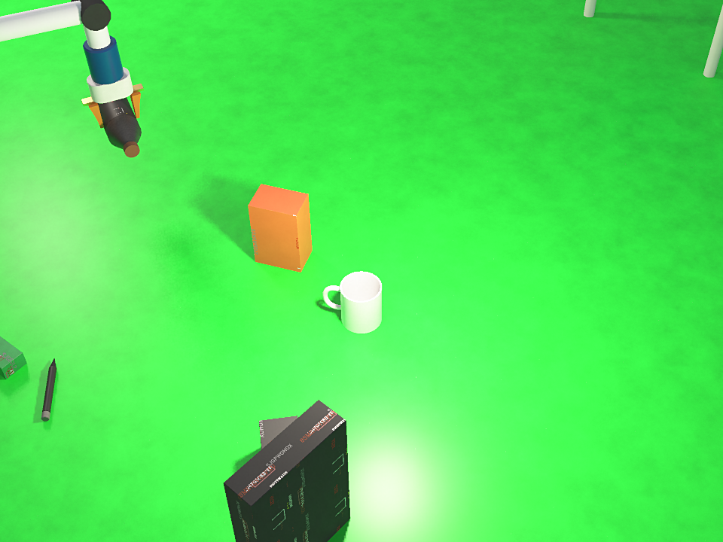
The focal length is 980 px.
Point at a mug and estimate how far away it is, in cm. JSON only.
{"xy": [358, 311], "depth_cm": 184.7}
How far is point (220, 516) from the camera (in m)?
1.626
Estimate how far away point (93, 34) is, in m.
1.823
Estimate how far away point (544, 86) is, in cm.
243.8
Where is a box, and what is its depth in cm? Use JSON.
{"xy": [281, 227], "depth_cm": 193.0}
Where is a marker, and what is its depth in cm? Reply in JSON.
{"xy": [49, 392], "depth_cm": 178.8}
